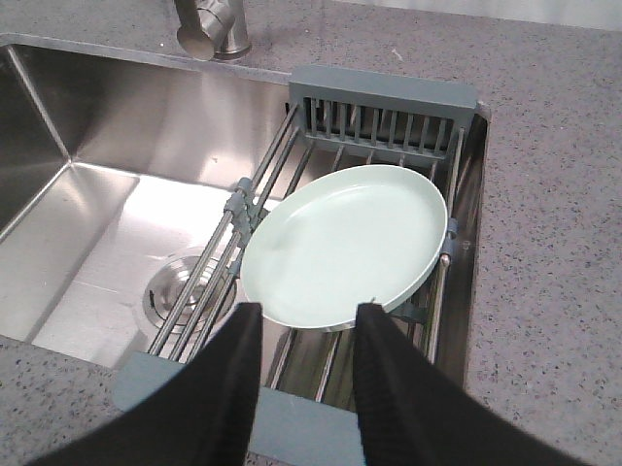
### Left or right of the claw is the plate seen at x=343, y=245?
right

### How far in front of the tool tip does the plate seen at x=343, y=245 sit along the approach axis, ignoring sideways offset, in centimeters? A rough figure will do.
27

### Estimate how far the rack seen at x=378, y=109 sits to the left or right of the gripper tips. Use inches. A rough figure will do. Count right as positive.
3

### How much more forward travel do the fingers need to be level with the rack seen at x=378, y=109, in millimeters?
387

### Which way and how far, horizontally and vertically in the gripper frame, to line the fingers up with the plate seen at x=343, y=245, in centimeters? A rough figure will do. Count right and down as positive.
[3, 10]

